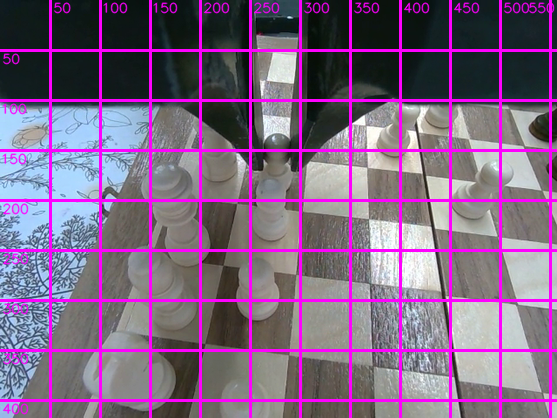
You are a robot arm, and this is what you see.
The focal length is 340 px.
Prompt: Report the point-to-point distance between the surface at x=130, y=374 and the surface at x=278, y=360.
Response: 51 mm.

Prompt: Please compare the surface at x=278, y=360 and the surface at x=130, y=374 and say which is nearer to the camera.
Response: The surface at x=130, y=374.

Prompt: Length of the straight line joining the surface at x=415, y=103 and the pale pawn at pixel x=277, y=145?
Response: 105 mm.

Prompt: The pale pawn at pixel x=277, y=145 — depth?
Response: 137 mm.

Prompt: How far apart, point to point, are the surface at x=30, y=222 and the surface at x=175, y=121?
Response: 91 mm.

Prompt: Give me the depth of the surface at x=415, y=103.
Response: 34 mm.

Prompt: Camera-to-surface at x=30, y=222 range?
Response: 174 mm.

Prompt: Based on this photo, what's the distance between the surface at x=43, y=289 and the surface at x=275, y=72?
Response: 172 mm.

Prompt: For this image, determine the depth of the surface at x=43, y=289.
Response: 155 mm.

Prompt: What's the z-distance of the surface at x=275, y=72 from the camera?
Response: 212 mm.

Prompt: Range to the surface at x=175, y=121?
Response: 185 mm.

